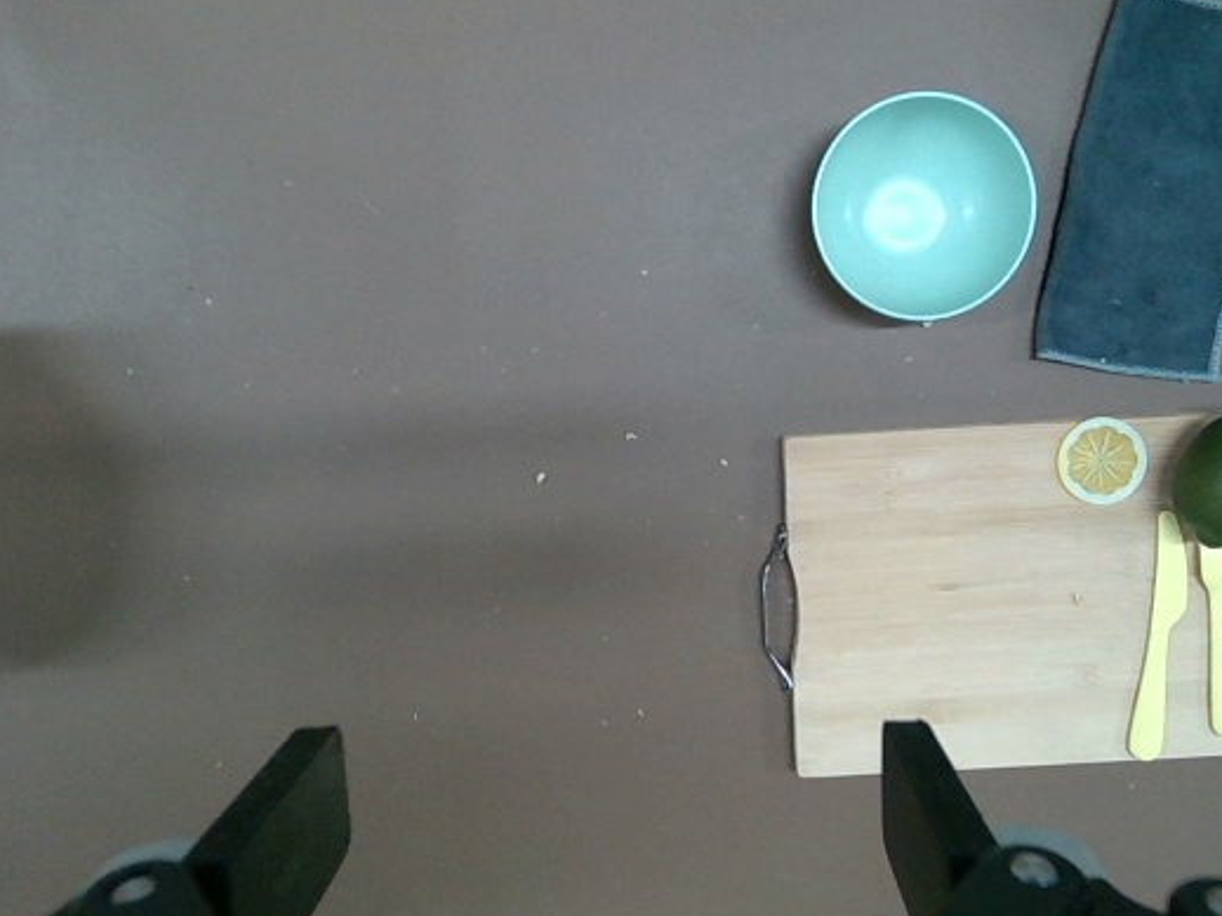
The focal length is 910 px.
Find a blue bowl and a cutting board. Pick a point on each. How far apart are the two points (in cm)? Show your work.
Blue bowl: at (924, 191), depth ≈ 57.3 cm
Cutting board: at (971, 601), depth ≈ 60.6 cm
Offset in the image plane ≈ 26.8 cm
Depth offset = 60.6 − 57.3 = 3.3 cm
Straight-line distance = √(offset in the image plane² + depth offset²) = √(26.8² + 3.3²) = 27.0 cm
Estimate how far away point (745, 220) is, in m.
0.59
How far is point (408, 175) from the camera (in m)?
0.58
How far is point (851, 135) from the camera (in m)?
0.54
